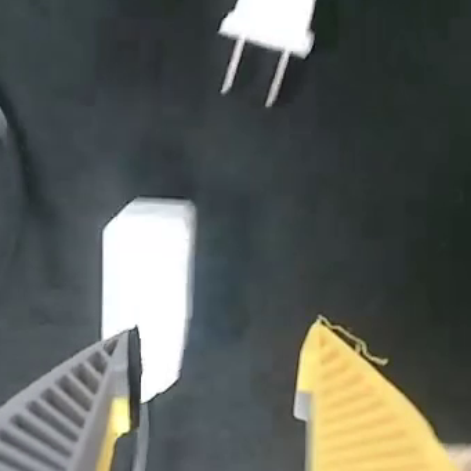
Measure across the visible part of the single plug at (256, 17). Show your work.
Actual span ≈ 2.4 cm
Edges: (227, 16), (311, 19)
Span in pixels = √((311 - 227)² + (19 - 16)²) = 84 px
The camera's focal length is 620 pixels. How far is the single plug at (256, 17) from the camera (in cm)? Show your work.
Depth = focal length × actual span / span in pixels = 620 × 2.4 / 84 = 17.7 cm
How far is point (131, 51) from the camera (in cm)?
19.1
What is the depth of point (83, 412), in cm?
10.4
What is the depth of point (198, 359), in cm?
21.2
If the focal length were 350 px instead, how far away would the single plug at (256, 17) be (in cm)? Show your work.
Depth = focal length × actual span / span in pixels = 350 × 2.4 / 84 = 10.0 cm
